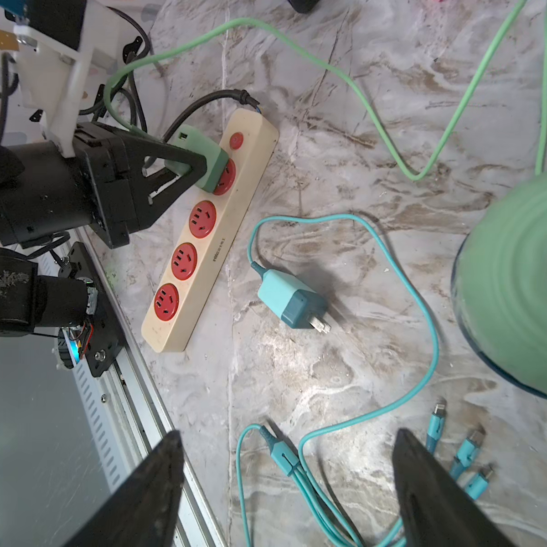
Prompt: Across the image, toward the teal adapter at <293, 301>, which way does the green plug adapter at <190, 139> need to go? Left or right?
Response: Right.

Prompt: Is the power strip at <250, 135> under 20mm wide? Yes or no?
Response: No.

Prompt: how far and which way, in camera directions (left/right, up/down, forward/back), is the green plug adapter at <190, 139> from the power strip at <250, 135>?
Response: Left by 57mm, down by 6mm and back by 5mm.

